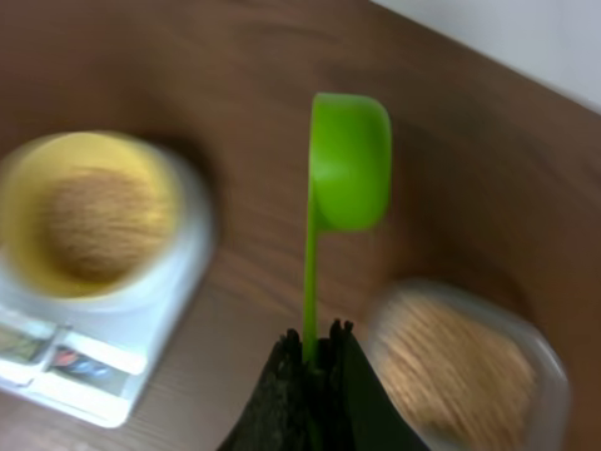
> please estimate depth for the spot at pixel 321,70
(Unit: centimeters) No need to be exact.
42 centimeters.
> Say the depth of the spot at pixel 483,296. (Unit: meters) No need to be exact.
0.41 meters.
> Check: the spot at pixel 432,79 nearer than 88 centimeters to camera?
Yes.
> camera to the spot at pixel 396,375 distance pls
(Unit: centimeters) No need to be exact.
32 centimeters.
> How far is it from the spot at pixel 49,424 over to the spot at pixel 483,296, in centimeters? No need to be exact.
41 centimeters.
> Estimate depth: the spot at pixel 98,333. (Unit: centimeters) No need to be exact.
33 centimeters.
